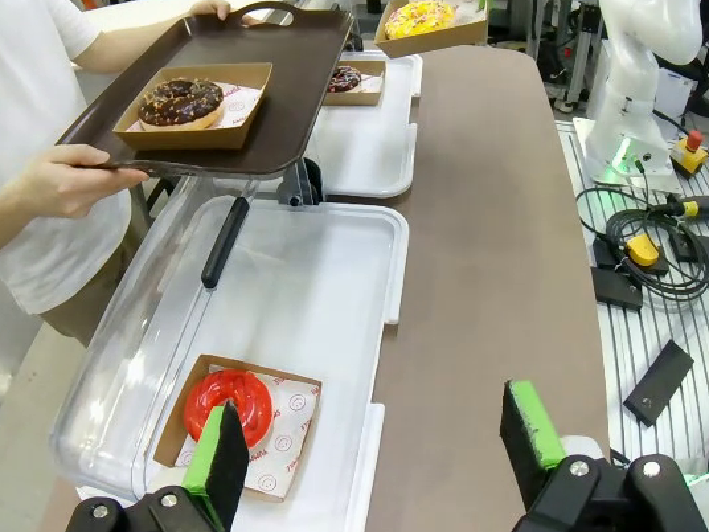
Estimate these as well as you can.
the surface at (x=65, y=375) range from camera:
1.487 meters.
the surface at (x=569, y=123) range from camera:
1.047 meters.
the surface at (x=114, y=441) depth from viewpoint:
0.455 meters.
est. distance the surface at (x=114, y=441) to the surface at (x=569, y=123):
1.116 meters.
sensor-to-surface at (x=1, y=4) distance:
0.438 meters.
depth of the surface at (x=546, y=25):
2.571 meters.
shallower of the surface at (x=642, y=324) and the surface at (x=463, y=486):
The surface at (x=463, y=486).
3D distance between the surface at (x=1, y=4) and the surface at (x=642, y=324):
1.068 meters.
